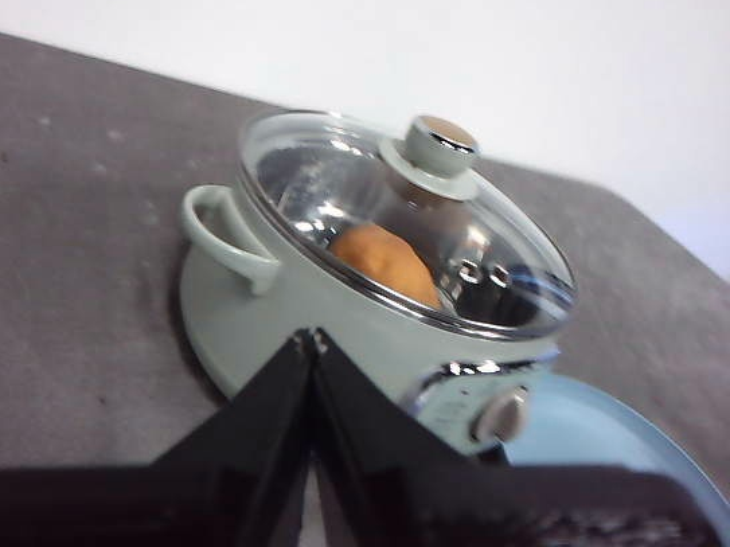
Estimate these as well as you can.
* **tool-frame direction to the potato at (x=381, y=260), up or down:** down
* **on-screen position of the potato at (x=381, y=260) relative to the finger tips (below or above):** above
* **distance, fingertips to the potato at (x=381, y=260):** 27.2 centimetres
